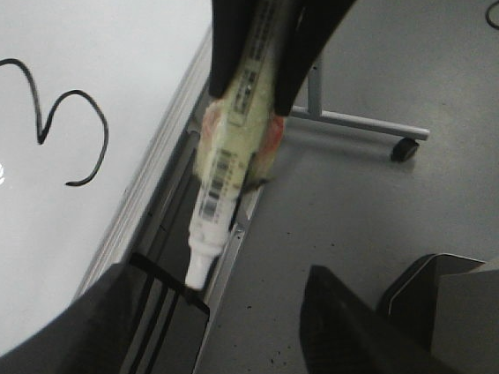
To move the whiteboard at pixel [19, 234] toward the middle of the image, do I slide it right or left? right
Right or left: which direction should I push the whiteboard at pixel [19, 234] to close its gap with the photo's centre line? right
